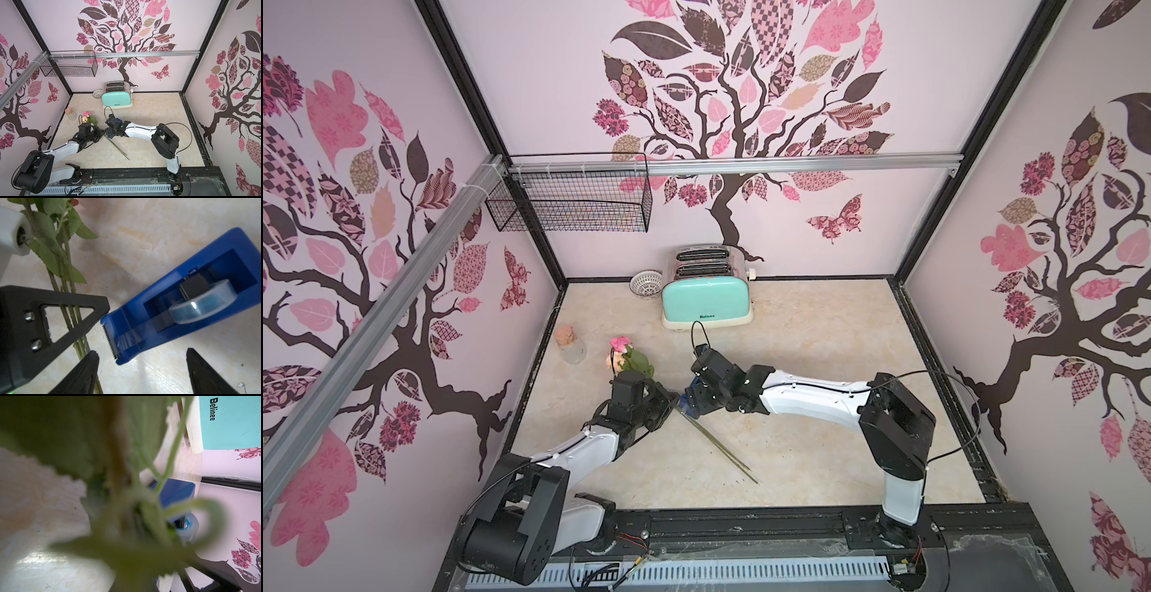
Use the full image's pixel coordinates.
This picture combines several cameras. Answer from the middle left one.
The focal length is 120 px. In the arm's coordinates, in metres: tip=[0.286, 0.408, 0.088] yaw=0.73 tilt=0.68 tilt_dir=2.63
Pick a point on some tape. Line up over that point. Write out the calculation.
Tape: at (202, 304)
Where the gripper would land: (146, 351)
Gap right in the image ≈ 0.045 m
Gap up in the image ≈ 0.039 m
Image right, in the arm's axes = (cos(yaw), sin(yaw)) = (cos(0.73), sin(0.73)) = (0.745, 0.667)
Image up, in the arm's axes = (-sin(yaw), cos(yaw)) = (-0.667, 0.745)
Move = gap right * image right + gap up * image up = 0.045 * (0.745, 0.667) + 0.039 * (-0.667, 0.745) = (0.008, 0.059) m
Target = tip + move = (0.286, 0.408) + (0.008, 0.059) = (0.294, 0.467) m
Length of the move = sqrt(0.008^2 + 0.059^2) = 0.060 m
Lined up already (within 0.02 m)? 0.060 >= 0.02, so no
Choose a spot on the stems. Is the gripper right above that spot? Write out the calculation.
Stems: at (72, 284)
Where the gripper would land: (146, 351)
Gap right in the image ≈ -0.083 m
Gap up in the image ≈ 0.060 m
Image right, in the arm's axes = (cos(yaw), sin(yaw)) = (cos(0.73), sin(0.73)) = (0.745, 0.667)
Image up, in the arm's axes = (-sin(yaw), cos(yaw)) = (-0.667, 0.745)
Move = gap right * image right + gap up * image up = -0.083 * (0.745, 0.667) + 0.060 * (-0.667, 0.745) = (-0.102, -0.011) m
Target = tip + move = (0.286, 0.408) + (-0.102, -0.011) = (0.184, 0.397) m
Length of the move = sqrt((-0.102)^2 + (-0.011)^2) = 0.103 m
Lined up (within 0.02 m)? 0.103 >= 0.02, so no
